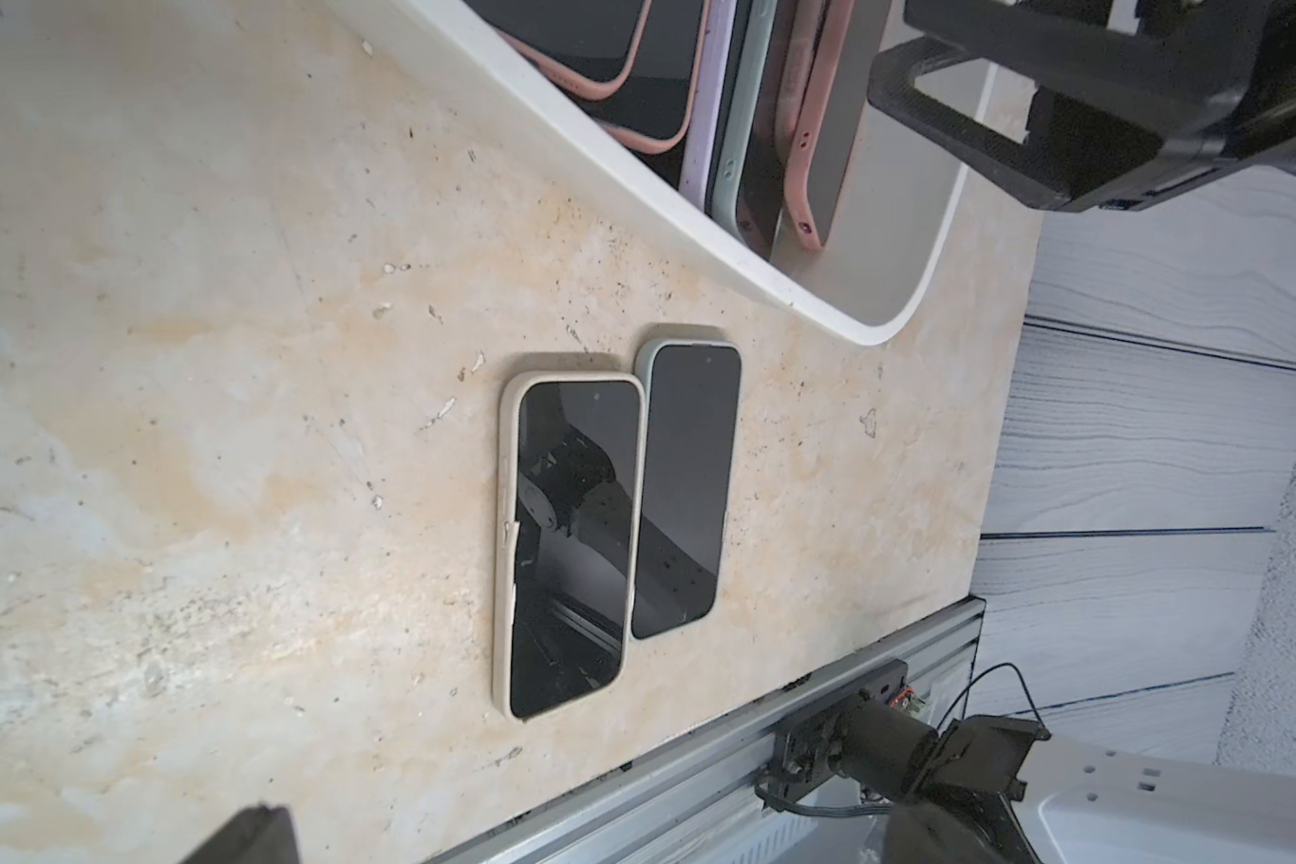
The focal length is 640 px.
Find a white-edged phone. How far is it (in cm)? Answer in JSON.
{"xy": [576, 417], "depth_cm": 27.6}
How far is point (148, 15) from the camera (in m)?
0.17
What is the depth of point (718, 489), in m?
0.35
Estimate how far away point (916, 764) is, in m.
0.45
